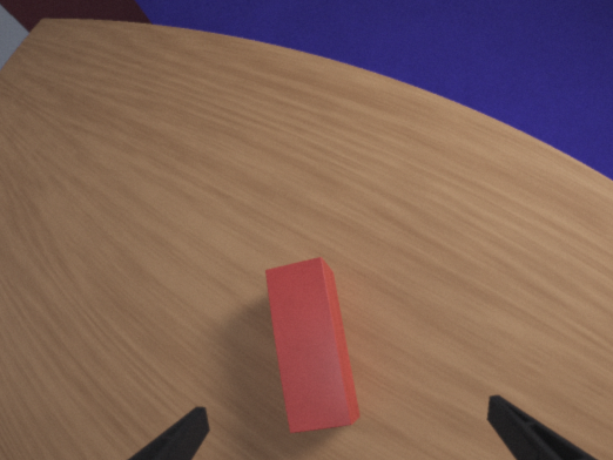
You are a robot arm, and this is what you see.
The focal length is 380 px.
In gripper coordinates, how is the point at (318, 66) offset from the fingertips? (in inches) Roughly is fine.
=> Left: 1 inch, up: 9 inches, forward: 9 inches.
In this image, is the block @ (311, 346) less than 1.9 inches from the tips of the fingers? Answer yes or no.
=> No.
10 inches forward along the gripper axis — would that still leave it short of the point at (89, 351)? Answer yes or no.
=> No.
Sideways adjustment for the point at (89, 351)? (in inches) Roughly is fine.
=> Left: 9 inches.
